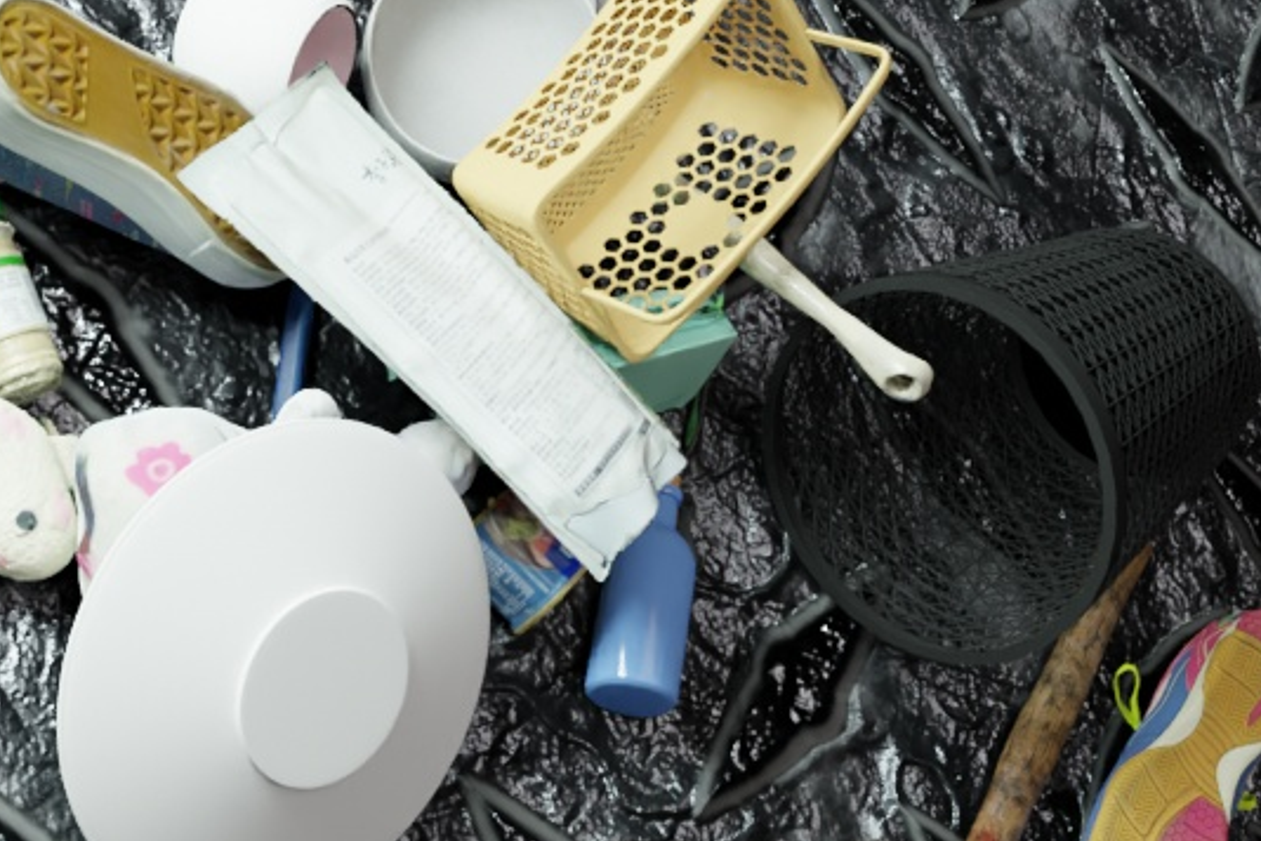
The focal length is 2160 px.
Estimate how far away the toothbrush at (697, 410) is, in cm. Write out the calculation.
Edges: (722, 297), (680, 495)
True size across the line of sight ≈ 11.5 cm
Size in pixels = √((722 − 680)² + (495 − 297)²) = 202 px
Depth = focal length × true size ÷ size in pixels = 2160 × 11.5 ÷ 202 = 123.0 cm
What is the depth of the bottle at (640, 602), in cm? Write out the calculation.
Edges: (672, 484), (632, 717)
True size across the line of sight ≈ 12.4 cm
Size in pixels = √((672 − 632)² + (717 − 484)²) = 236 px
Depth = focal length × true size ÷ size in pixels = 2160 × 12.4 ÷ 236 = 113.5 cm
